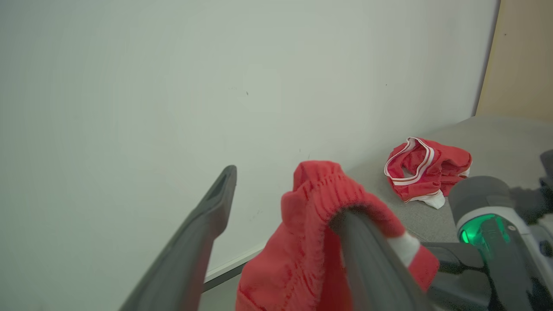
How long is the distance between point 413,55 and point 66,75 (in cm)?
105.5

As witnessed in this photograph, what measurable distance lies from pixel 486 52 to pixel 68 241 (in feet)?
6.418

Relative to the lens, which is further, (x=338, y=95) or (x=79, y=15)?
(x=338, y=95)

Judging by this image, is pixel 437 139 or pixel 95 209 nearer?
pixel 95 209

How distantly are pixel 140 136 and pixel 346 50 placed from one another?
0.628m

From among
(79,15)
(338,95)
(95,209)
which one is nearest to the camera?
(79,15)

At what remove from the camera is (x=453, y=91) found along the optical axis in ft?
3.426

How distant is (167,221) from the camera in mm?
546

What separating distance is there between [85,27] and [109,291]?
622mm

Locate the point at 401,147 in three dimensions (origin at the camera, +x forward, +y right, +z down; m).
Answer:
(0.537, 0.322, -0.044)

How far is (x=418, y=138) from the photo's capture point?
0.505 m

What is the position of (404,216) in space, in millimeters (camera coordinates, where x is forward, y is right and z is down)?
(451, 279, 116)

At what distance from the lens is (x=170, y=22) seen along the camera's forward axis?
0.412m

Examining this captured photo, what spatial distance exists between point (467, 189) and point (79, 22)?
0.618 metres

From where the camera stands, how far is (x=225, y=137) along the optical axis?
0.552m

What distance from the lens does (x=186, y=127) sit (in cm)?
49.6

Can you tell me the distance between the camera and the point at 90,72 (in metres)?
0.377

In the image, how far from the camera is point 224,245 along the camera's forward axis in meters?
0.658

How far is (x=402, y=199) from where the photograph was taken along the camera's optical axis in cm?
46.2

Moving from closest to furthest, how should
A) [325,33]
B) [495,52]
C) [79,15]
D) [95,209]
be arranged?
[79,15] → [95,209] → [325,33] → [495,52]

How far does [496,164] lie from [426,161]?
28.0 centimetres

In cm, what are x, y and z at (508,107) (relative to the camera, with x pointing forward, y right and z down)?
(103.1, 122.2, -30.0)

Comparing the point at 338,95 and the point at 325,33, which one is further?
the point at 338,95
